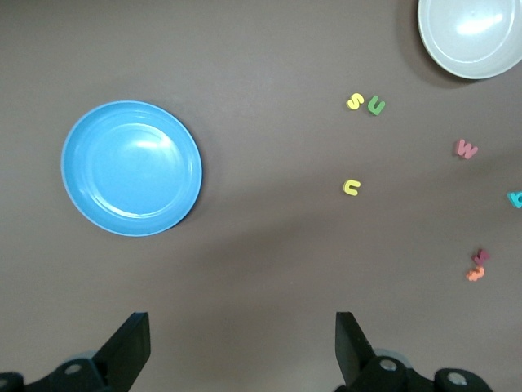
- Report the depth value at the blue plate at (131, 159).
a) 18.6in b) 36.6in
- a
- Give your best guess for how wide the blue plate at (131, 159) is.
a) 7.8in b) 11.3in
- a
